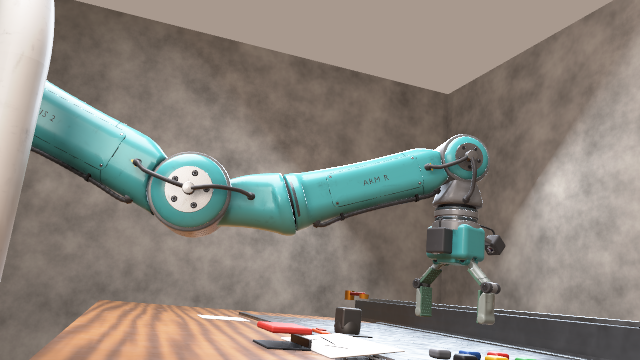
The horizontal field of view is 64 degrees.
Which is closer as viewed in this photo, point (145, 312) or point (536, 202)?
point (145, 312)

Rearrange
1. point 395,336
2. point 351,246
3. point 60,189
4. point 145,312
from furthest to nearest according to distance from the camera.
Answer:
point 351,246, point 60,189, point 145,312, point 395,336

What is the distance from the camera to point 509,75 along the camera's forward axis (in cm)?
336.2

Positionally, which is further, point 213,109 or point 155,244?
point 213,109

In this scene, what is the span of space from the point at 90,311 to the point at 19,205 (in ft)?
5.538

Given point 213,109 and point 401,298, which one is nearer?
point 213,109

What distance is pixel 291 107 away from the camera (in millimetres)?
3537

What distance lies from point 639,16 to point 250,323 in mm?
2367

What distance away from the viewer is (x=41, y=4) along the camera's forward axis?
56.9 centimetres

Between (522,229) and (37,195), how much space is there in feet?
9.262

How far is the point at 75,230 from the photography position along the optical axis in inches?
115.07

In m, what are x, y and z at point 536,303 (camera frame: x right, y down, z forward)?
(1.206, 0.688, 2.828)

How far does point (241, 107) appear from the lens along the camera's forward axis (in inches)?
134.19

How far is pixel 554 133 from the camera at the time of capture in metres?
2.905

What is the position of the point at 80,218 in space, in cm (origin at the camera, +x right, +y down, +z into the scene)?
(-138.9, 22.3, 294.3)

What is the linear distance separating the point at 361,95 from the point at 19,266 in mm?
2445

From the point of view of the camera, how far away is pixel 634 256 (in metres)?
2.324

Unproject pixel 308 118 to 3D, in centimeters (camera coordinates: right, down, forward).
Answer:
(-8.1, -43.2, 356.8)

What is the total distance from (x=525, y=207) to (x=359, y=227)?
1100mm

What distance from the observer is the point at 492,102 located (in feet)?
11.437

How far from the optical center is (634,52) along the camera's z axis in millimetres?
2496

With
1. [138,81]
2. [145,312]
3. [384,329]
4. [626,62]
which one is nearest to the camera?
[145,312]

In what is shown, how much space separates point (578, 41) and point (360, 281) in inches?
78.34
